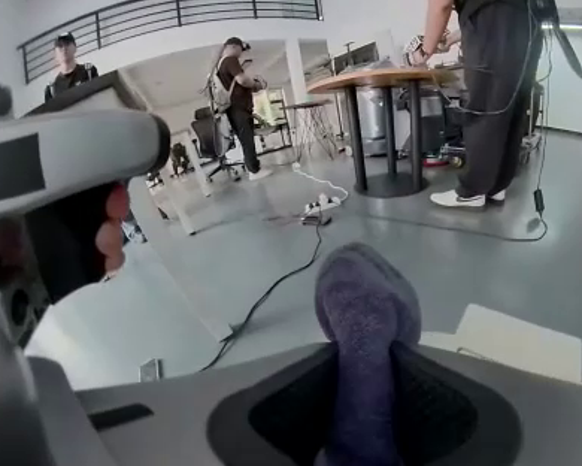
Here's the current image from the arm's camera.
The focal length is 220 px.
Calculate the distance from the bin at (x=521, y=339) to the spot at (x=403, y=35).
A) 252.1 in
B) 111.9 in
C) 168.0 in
C
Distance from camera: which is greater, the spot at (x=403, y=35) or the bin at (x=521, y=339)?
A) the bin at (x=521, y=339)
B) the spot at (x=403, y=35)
B
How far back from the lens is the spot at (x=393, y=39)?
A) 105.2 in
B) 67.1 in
A
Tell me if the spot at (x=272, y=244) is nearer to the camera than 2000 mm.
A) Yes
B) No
A
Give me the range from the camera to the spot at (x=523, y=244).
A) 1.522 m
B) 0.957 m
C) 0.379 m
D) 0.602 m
D
